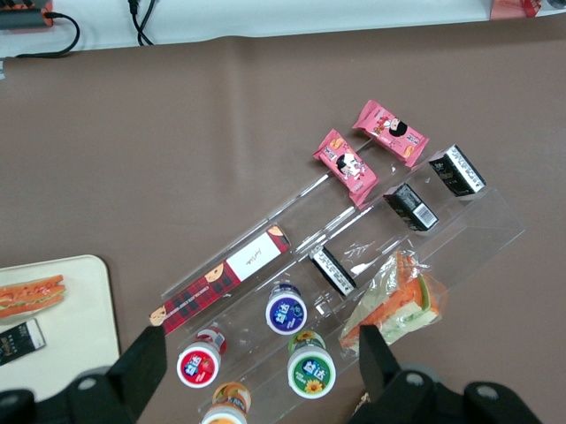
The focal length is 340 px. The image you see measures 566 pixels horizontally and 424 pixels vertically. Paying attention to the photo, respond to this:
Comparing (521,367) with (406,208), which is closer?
(406,208)

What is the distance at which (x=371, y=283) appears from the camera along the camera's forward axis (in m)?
0.473

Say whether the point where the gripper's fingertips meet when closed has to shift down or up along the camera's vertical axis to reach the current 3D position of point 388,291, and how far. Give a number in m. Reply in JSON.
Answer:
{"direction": "down", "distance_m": 0.040}

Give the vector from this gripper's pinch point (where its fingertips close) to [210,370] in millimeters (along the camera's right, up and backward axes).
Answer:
(-91, -155, -290)

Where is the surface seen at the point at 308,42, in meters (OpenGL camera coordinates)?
(0.040, 0.320, -0.637)

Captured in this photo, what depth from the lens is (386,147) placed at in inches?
22.60

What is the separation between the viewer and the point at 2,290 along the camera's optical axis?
532 millimetres

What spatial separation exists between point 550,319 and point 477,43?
1.758 feet

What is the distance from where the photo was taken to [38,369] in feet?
1.984

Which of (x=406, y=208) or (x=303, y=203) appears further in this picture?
(x=303, y=203)

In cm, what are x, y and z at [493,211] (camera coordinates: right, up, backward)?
(38.5, 0.2, -63.1)

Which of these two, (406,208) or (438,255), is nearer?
(406,208)

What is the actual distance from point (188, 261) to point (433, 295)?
0.415 meters

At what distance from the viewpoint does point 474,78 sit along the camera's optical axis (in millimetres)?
639

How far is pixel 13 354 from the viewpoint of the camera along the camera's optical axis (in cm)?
57.6

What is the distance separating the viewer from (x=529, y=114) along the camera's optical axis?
2.094 ft

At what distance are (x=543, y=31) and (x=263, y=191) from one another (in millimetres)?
613

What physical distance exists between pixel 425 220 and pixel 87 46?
671 mm

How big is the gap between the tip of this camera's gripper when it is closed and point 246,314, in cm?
47.4

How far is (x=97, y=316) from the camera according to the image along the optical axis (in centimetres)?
61.0

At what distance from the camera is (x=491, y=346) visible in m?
0.622

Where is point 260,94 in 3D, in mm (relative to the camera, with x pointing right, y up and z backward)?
(-49, 220, -631)

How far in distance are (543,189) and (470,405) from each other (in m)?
0.702

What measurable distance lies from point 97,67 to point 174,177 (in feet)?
0.829

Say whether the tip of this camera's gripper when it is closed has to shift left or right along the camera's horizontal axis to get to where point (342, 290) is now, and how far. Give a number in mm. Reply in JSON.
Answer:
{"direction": "right", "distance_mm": 88}
